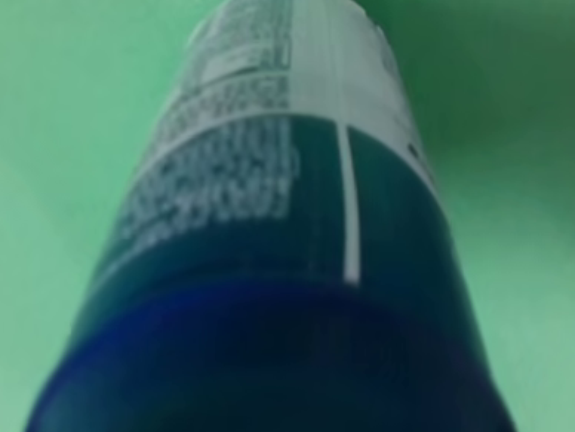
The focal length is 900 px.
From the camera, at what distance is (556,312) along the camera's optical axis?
25.0cm

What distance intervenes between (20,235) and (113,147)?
0.037 m

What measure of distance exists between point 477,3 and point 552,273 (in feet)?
0.250

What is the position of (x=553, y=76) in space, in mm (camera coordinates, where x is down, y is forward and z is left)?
(-34, 225, -65)

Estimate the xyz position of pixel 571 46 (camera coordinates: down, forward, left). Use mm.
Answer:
(-41, 222, -69)

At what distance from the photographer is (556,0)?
218 mm

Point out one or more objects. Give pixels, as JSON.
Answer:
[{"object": "bottle", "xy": [289, 282]}]

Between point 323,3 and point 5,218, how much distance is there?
0.359ft

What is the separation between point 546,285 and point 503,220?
0.023 metres

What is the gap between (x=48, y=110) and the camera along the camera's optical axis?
228 mm

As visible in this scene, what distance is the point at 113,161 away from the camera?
233 mm

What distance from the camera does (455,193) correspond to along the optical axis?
0.777 ft

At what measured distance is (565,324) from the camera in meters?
0.252

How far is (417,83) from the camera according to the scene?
0.226 m

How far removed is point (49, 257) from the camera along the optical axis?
0.801 feet
